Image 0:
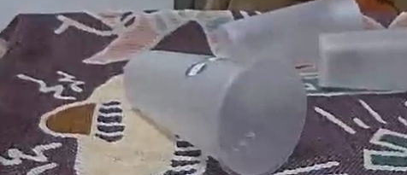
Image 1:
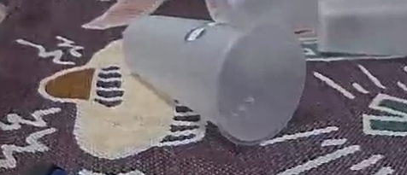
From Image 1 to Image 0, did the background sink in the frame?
yes
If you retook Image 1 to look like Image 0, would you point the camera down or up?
up
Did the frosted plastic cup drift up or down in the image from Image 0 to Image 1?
up
